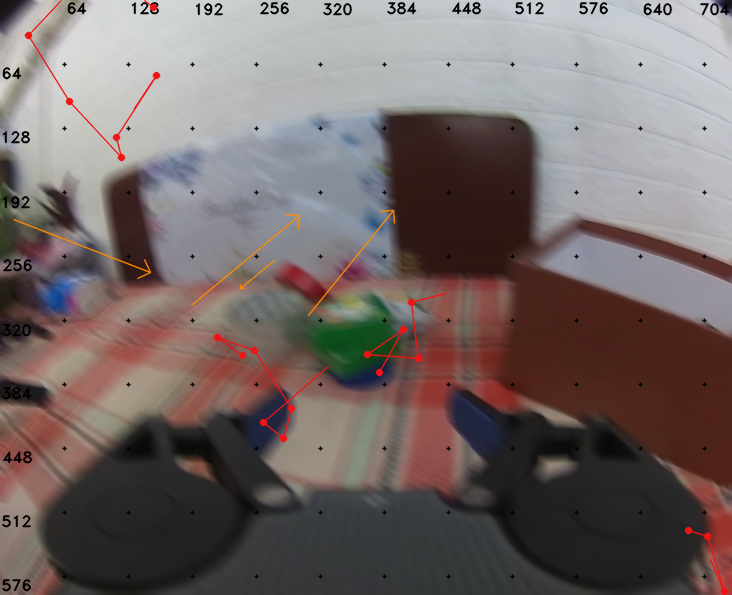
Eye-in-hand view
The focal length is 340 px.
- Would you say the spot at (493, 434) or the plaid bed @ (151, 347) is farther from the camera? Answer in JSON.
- {"result": "plaid bed @ (151, 347)"}
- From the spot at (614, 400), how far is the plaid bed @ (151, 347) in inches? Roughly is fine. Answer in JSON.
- {"result_in": 18}
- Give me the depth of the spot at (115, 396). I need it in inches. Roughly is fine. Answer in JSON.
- {"result_in": 10}
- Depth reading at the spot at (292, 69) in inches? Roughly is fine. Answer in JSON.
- {"result_in": 16}
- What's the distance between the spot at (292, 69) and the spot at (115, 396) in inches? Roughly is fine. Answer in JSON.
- {"result_in": 20}
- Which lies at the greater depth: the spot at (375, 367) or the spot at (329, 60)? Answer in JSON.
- {"result": "spot at (329, 60)"}
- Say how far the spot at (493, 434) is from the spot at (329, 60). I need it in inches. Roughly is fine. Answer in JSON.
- {"result_in": 20}
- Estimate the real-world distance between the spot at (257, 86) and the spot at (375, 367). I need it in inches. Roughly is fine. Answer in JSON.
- {"result_in": 18}
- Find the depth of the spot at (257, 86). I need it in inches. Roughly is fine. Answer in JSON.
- {"result_in": 17}
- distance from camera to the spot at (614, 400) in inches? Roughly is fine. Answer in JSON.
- {"result_in": 7}
